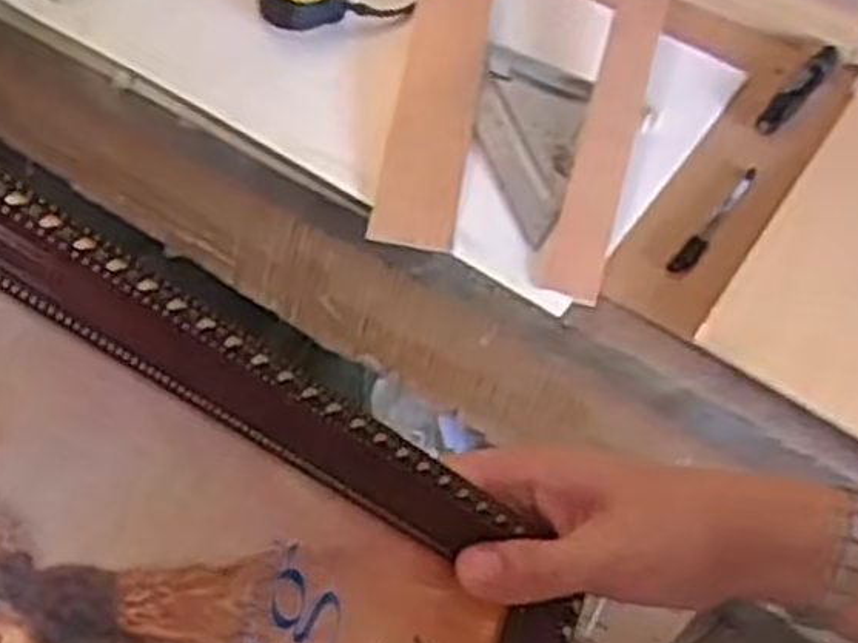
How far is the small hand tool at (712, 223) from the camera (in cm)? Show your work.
Opposite edges: (756, 171), (669, 275)
Physical size across the view ≈ 10.9 cm
Size in the image = √((756 - 669)² + (275 - 171)²) = 136 px
Focal length ≈ 1140 px
Depth = focal length · physical size / size in the image = 1140 · 10.9 / 136 = 91.4 cm
